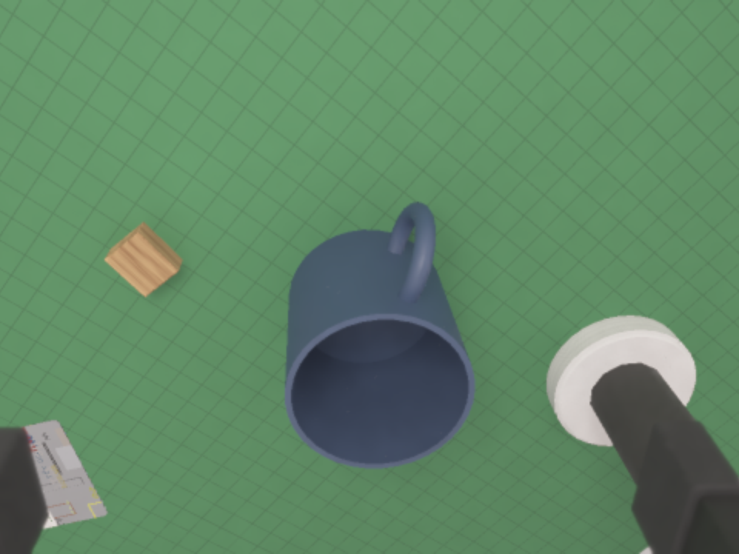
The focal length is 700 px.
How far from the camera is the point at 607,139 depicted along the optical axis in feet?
1.25

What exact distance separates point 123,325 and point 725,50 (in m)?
0.36

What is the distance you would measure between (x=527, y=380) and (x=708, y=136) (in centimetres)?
18.1

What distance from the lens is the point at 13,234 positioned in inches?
14.95

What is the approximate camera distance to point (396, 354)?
1.417 feet

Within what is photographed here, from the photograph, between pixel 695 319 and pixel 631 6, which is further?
pixel 695 319

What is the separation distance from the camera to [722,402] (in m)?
0.48

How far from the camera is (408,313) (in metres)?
0.32

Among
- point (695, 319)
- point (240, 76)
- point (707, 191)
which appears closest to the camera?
point (240, 76)

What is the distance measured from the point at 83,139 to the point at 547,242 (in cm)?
26.2

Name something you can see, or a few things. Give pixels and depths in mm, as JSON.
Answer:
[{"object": "mug", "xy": [376, 365], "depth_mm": 429}, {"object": "block", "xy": [143, 259], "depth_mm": 376}, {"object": "card", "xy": [62, 476], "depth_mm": 459}]

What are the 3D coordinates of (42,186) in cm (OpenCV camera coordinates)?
(-17.5, -4.8, 36.9)

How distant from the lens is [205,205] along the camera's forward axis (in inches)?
15.00

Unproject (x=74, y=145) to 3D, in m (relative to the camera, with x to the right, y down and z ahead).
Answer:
(-0.154, -0.069, 0.360)

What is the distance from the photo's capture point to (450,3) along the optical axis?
34.3cm

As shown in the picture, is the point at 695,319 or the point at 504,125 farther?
the point at 695,319

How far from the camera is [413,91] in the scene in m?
0.36

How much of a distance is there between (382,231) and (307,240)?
4.3 cm
